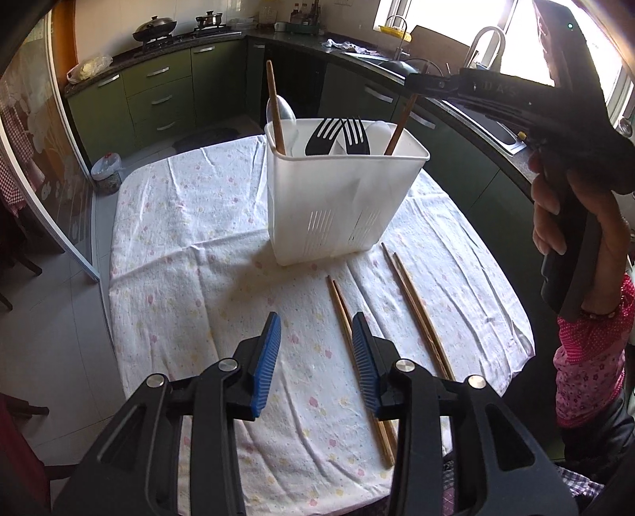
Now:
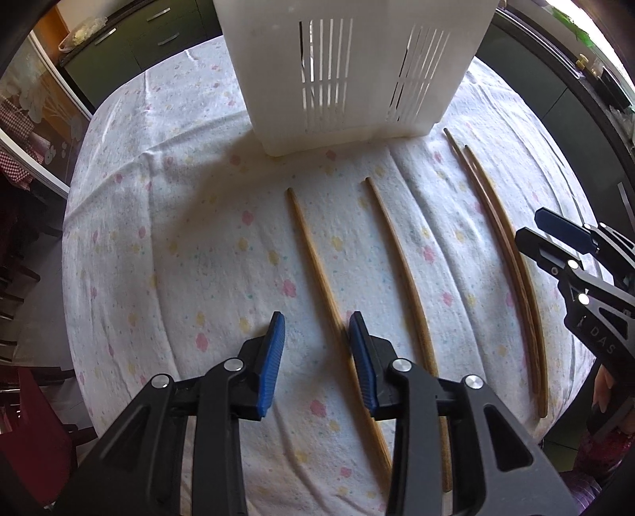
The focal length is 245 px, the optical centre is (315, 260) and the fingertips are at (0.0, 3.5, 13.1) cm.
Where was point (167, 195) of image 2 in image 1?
[214, 281]
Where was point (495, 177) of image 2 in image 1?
[413, 270]
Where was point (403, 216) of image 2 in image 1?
[353, 301]
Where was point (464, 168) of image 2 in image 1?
[392, 268]
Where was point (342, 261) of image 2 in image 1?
[321, 325]
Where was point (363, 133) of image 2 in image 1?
[332, 252]
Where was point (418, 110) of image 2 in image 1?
[366, 236]
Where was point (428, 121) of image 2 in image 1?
[371, 241]
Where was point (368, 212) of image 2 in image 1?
[333, 299]
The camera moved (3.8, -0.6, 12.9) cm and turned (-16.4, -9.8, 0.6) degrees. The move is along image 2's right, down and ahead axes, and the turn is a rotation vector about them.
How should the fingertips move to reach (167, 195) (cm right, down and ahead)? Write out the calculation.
Same point in image 1: (214, 281)
Lens distortion: too large to triangulate
Estimated depth ≈ 14.9 cm
Right of the camera ≈ -10.7 cm
Down from the camera ≈ -4.7 cm
From the fingertips = (right, down, depth) − fingertips = (-10.7, -4.7, 14.9) − (0.0, 3.5, 13.1) = (-10.7, -8.2, 1.8) cm
Would the fingertips close on that exact spot? no
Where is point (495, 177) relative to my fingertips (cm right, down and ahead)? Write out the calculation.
Same point in image 1: (413, 270)
Lens distortion: too large to triangulate
Estimated depth ≈ 15.3 cm
Right of the camera ≈ 14.8 cm
Down from the camera ≈ -6.8 cm
From the fingertips = (right, down, depth) − fingertips = (14.8, -6.8, 15.3) − (0.0, 3.5, 13.1) = (14.8, -10.3, 2.2) cm
Would the fingertips close on that exact spot? no
